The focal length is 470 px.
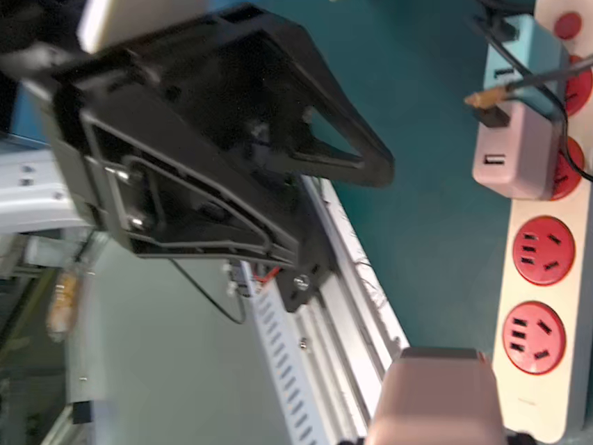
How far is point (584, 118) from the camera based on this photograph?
0.23 meters

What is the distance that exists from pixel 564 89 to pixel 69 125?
238mm

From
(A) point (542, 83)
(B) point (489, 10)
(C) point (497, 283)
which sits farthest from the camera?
(B) point (489, 10)

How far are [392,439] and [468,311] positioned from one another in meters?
0.26

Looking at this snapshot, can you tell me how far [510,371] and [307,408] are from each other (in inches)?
8.52

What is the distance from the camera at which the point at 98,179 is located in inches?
7.79

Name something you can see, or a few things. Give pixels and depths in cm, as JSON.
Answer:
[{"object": "teal adapter", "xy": [524, 46], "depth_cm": 21.8}]

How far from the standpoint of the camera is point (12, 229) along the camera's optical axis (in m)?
0.39

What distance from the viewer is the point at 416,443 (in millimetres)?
70

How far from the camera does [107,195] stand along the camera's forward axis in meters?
0.20

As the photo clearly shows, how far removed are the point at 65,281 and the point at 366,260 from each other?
29.86 inches

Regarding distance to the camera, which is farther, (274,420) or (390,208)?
(274,420)

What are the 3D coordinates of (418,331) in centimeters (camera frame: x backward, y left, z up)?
(-33.8, -9.2, -7.5)

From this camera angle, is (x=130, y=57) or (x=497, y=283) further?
(x=497, y=283)

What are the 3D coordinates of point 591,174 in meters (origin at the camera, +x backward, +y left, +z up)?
(-0.227, -0.163, 0.025)

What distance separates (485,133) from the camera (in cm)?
22.6

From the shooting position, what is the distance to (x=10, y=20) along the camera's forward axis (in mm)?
207

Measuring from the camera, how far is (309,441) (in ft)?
1.34
